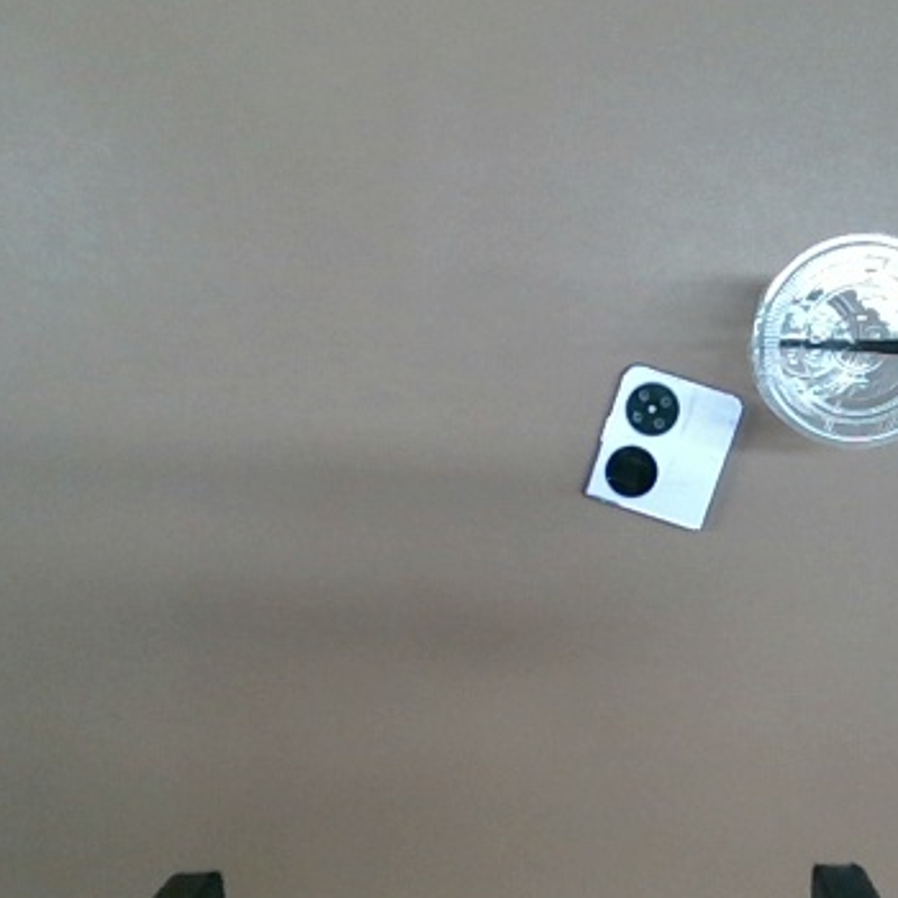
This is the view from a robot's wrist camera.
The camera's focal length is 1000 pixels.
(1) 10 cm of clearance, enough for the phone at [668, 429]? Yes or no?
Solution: yes
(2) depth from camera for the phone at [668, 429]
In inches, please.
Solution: 23.5
